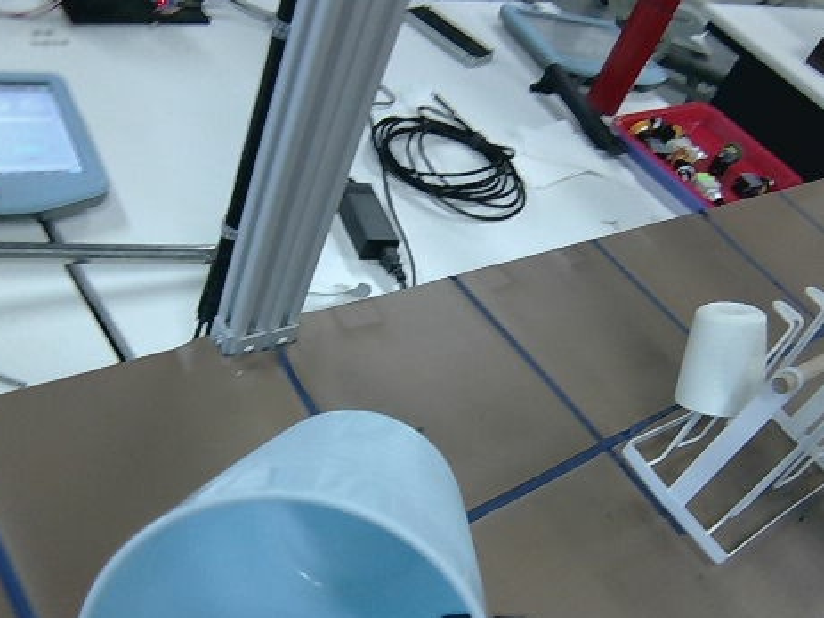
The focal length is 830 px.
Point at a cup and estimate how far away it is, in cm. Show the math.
Location: (723, 360)
Edges: (711, 416), (738, 303)
Span in the image = √((738 - 711)² + (416 - 303)²) = 116 px
Physical span ≈ 9.7 cm
Depth = focal length × physical span / span in the image = 830 × 9.7 / 116 = 69.4 cm
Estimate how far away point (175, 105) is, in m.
1.013
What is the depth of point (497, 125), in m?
1.278
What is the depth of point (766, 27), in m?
2.138
